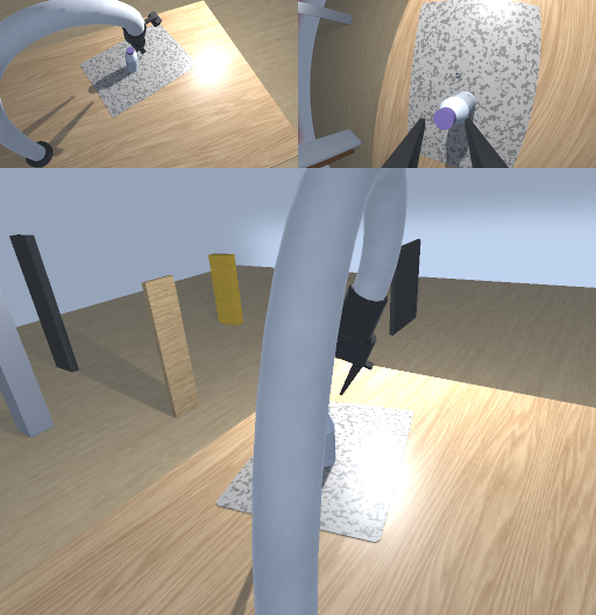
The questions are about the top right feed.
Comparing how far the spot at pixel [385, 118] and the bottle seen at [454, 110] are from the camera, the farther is the spot at pixel [385, 118].
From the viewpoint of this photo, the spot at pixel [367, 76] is 138.9 centimetres away.
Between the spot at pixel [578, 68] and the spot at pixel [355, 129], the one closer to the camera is the spot at pixel [578, 68].
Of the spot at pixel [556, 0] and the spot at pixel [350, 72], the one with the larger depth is the spot at pixel [350, 72].
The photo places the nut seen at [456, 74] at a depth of 30.1 centimetres.
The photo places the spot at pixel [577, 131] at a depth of 20.3 centimetres.
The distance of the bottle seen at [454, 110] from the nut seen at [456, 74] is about 12.5 centimetres.
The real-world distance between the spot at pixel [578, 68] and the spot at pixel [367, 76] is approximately 170.9 centimetres.
